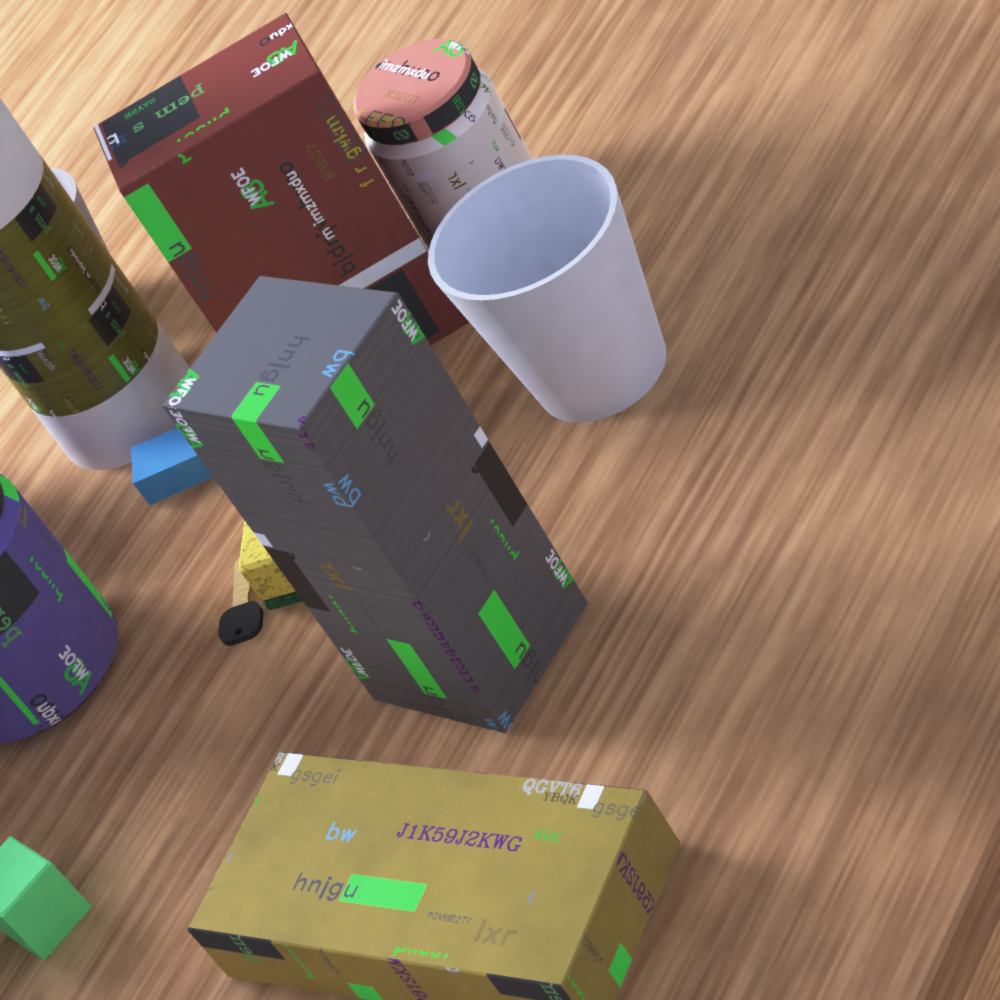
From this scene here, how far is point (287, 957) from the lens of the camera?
101.8 centimetres

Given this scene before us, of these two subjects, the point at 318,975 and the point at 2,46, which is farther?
the point at 2,46

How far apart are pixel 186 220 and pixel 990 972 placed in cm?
84.5

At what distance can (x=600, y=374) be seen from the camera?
46.00 inches

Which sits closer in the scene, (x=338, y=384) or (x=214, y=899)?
(x=338, y=384)

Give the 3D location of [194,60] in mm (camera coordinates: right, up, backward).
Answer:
(-179, 257, -1554)

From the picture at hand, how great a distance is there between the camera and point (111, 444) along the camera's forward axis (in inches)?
51.46

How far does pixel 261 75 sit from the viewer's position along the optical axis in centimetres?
119.1

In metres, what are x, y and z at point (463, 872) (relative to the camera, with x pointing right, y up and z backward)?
(-0.014, -0.140, -0.996)

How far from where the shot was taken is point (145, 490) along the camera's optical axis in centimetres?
128.0

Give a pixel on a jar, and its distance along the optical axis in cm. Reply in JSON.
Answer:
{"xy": [435, 128], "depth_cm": 124.5}

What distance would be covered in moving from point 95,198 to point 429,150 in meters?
0.315

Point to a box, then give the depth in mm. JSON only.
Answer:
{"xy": [435, 883], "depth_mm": 998}

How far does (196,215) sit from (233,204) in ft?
0.057

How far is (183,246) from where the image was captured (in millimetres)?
1204

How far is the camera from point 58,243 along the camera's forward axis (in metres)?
1.242

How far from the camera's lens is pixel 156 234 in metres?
1.196

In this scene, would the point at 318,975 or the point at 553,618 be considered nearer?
the point at 318,975

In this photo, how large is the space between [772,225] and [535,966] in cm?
42.3
